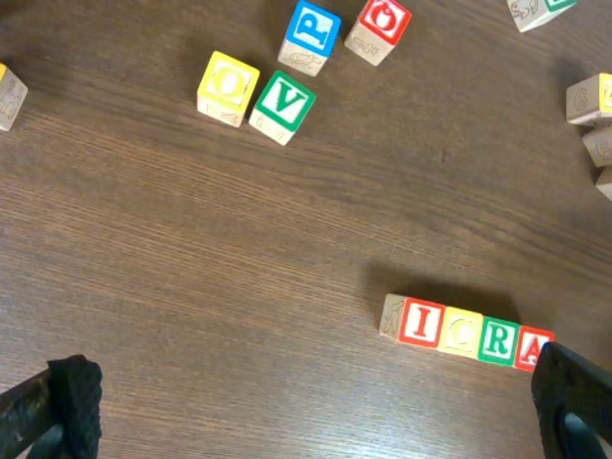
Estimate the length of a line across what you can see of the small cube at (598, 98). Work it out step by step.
Physical span ≈ 3.5 cm
Opposite edges: (598, 74), (598, 119)
Span in the image = 119 − 74 = 45 px
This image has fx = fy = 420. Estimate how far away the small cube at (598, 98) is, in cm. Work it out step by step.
Distance from the camera = focal length × physical span / span in the image = 420 × 3.5 / 45 = 32.7 cm
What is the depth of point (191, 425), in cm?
26.1
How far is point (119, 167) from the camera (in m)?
0.260
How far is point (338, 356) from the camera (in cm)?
28.7
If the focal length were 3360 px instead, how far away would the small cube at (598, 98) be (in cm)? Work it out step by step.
Distance from the camera = focal length × physical span / span in the image = 3360 × 3.5 / 45 = 261.3 cm
